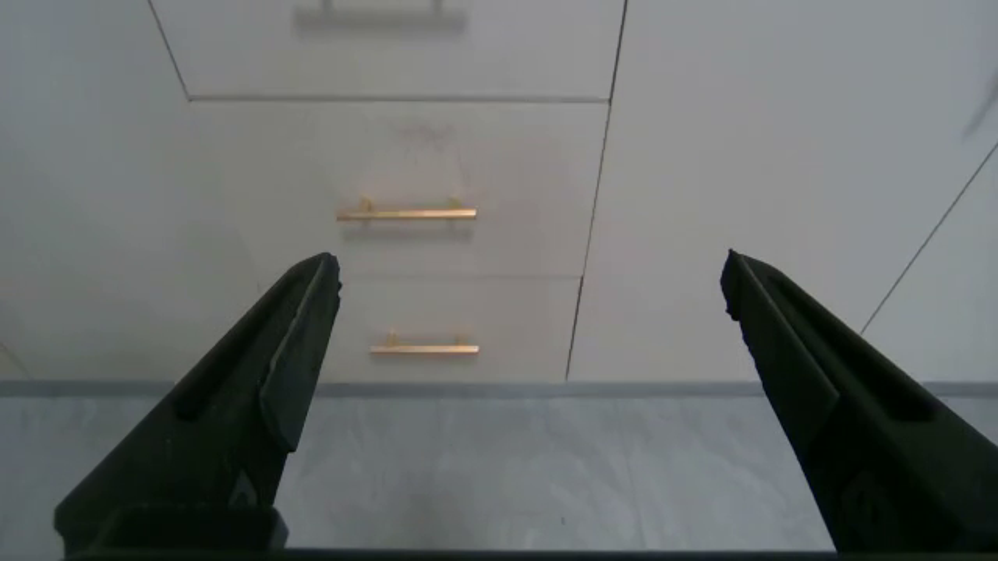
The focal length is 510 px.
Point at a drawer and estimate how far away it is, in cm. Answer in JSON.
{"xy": [407, 49], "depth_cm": 42.8}
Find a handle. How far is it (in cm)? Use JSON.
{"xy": [459, 212], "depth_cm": 52.9}
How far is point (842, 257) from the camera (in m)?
0.590
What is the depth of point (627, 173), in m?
0.510
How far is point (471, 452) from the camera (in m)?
0.760
